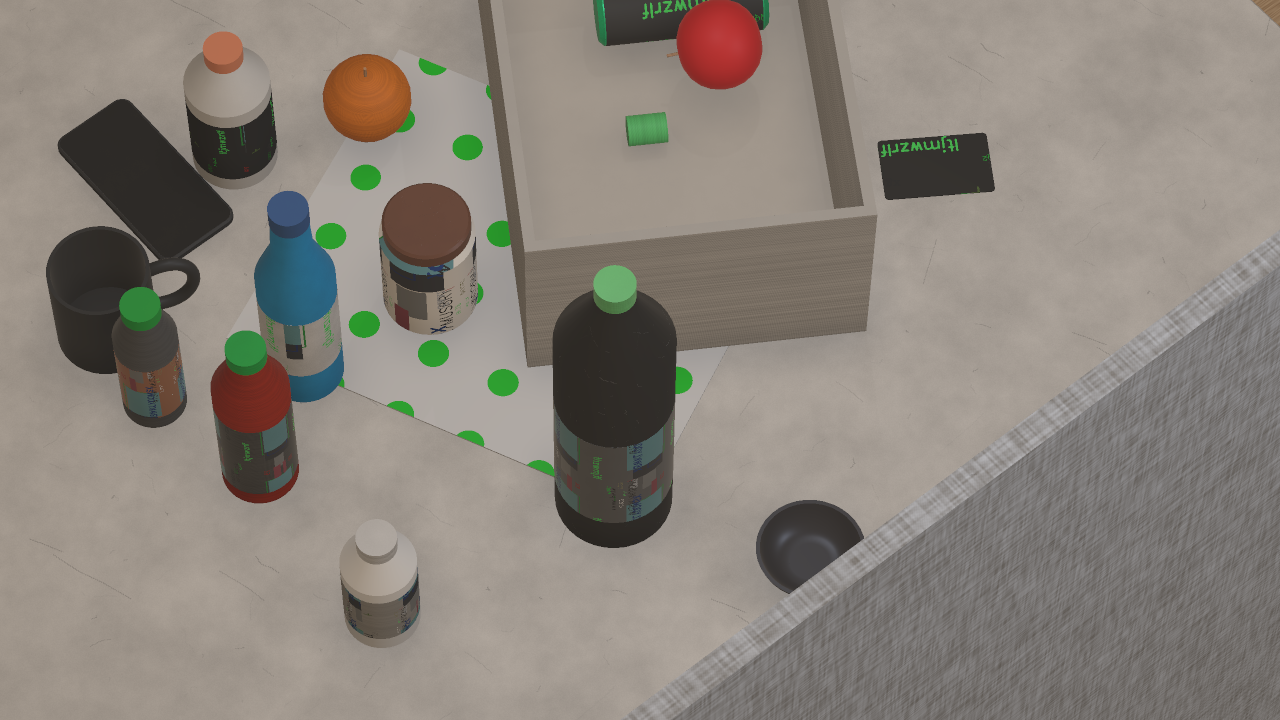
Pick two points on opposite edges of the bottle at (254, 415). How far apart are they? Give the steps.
True size ≈ 5.6 cm
Endpoints: (215, 421), (292, 411)
Size in the image = sqrt((292 - 215)^2 + (421 - 411)^2) = 78 px
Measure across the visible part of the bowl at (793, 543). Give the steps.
True size ≈ 7.4 cm
Endpoints: (761, 568), (840, 509)
Size in the image = sqrt((840 - 761)^2 + (568 - 509)^2) = 99 px
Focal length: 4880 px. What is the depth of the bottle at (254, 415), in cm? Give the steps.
Distance from the camera = focal length * true size / size in the image = 4880 * 5.6 / 78 = 350.4 cm
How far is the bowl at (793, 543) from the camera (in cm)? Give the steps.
Distance from the camera = focal length * true size / size in the image = 4880 * 7.4 / 99 = 364.8 cm
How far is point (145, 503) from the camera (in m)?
3.642
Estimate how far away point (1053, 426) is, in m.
3.142
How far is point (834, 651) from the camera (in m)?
3.152
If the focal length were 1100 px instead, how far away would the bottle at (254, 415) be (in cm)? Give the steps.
Distance from the camera = focal length * true size / size in the image = 1100 * 5.6 / 78 = 79.0 cm
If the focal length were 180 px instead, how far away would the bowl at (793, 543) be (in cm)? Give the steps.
Distance from the camera = focal length * true size / size in the image = 180 * 7.4 / 99 = 13.5 cm
